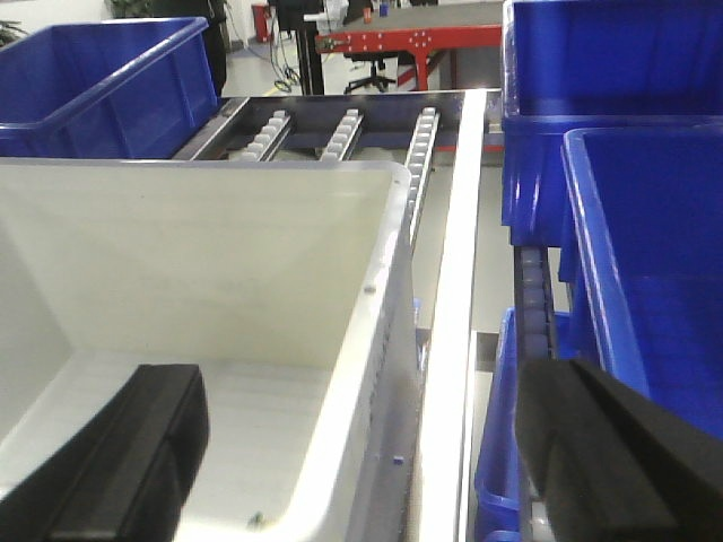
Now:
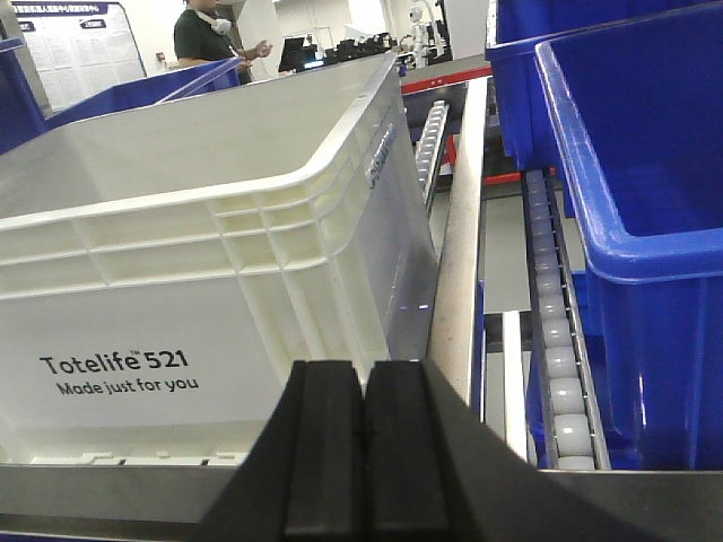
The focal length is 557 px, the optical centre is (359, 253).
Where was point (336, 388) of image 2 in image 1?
on the gripper
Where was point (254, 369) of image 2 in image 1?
out of view
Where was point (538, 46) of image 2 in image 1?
[568, 135]
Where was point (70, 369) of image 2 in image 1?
out of view
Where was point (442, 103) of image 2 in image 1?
[432, 111]
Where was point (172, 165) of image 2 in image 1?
[110, 232]
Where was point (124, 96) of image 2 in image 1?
[66, 41]
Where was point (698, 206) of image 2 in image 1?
[712, 356]
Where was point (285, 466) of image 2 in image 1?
on the gripper
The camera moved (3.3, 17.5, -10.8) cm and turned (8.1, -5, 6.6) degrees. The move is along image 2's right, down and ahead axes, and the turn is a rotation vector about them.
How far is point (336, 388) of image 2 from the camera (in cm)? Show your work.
Match in image 1: it moves with the camera, so can't triangulate
Depth ≈ 10.4 cm
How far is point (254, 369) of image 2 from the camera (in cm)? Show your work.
Match in image 1: out of view, so can't triangulate
Depth ≈ 36.6 cm
